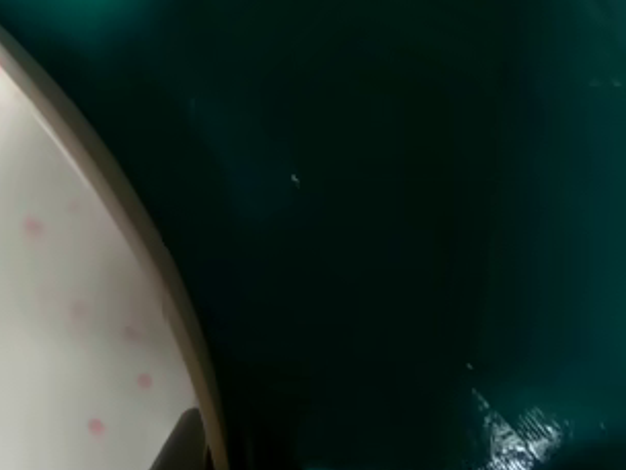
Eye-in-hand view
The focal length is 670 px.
viewer distance to pixel [610, 401] (inches) = 3.5
Distance (pixel [616, 345], pixel [614, 103]) (inches) = 1.1
viewer distance to pixel [614, 103] (inches) = 3.0
pixel [380, 448] z distance from camera (inches) = 3.8
pixel [614, 212] camera distance (inches) = 3.2
pixel [278, 37] camera distance (inches) = 3.2
pixel [616, 345] distance to camera (inches) = 3.4
camera-to-pixel [13, 99] distance (inches) = 3.2
